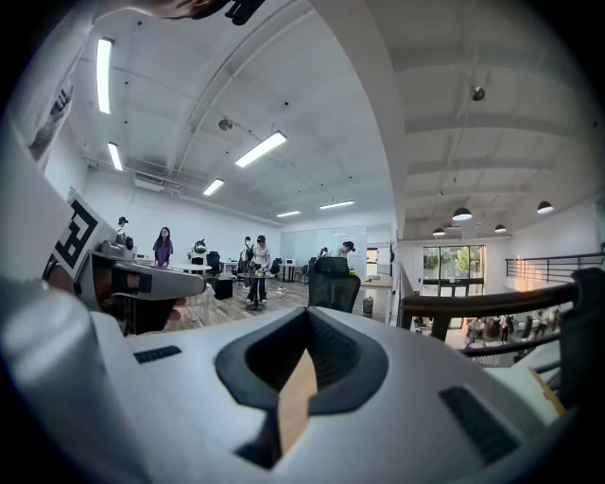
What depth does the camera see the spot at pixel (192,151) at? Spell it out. nine feet
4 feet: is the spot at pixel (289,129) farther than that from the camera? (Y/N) Y
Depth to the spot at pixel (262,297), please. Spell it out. eleven feet
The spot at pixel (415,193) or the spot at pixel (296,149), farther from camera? the spot at pixel (415,193)
